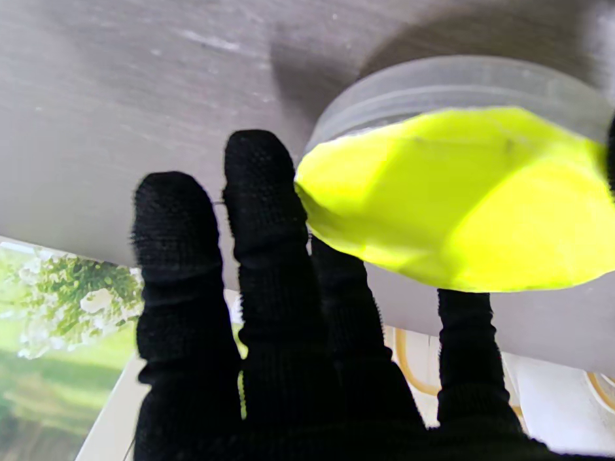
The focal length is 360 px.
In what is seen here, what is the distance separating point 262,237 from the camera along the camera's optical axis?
3.46 inches

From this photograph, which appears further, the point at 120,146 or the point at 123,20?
the point at 120,146

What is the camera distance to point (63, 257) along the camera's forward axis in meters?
0.507

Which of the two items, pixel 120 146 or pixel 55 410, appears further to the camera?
pixel 55 410

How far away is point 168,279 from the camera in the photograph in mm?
88

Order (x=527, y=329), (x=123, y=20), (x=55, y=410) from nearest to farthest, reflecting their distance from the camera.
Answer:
(x=123, y=20)
(x=527, y=329)
(x=55, y=410)

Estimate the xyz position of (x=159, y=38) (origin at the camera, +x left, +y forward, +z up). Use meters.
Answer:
(0.042, 0.107, 0.055)

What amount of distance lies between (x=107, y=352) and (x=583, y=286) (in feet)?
1.593

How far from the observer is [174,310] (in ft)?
0.291

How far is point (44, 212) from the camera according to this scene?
1.070 ft

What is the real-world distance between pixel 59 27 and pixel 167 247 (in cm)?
8.2

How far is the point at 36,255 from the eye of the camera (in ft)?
1.661

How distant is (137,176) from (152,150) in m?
0.038

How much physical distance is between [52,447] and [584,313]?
516mm

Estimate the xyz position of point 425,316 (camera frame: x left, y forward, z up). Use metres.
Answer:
(-0.128, 0.373, -0.092)

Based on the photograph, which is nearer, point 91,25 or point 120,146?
point 91,25

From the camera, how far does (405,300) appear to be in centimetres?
33.9

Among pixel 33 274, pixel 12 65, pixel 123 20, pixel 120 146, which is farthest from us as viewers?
pixel 33 274

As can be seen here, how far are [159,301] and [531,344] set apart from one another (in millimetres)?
431

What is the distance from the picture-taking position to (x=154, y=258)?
86 millimetres

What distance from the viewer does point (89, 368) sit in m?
0.441

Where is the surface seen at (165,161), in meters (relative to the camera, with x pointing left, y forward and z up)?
(0.066, 0.177, 0.033)

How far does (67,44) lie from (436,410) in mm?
464
